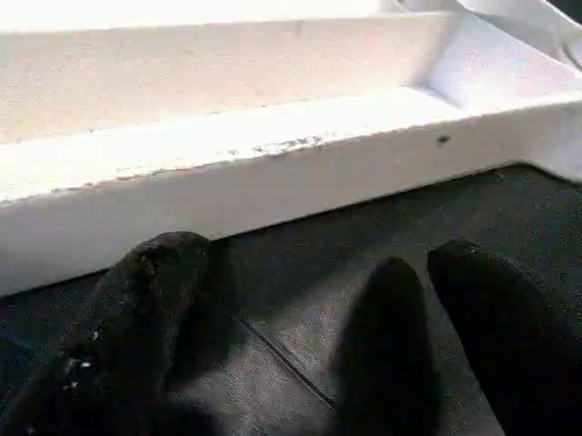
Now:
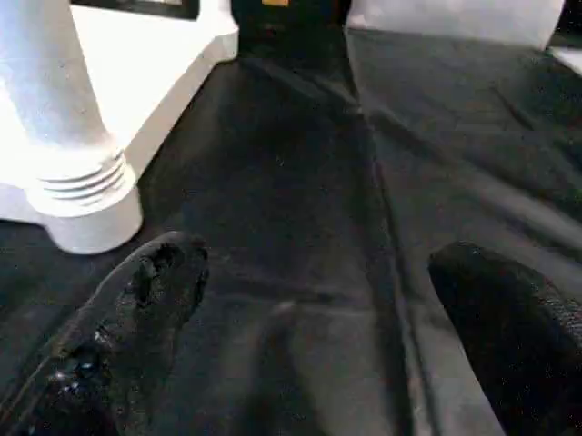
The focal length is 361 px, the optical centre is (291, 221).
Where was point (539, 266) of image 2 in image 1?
out of view
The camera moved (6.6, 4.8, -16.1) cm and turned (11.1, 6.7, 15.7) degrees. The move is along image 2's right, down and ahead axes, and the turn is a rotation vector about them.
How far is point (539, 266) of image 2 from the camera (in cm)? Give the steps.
In image 1: out of view, so can't triangulate
Depth ≈ 26.9 cm
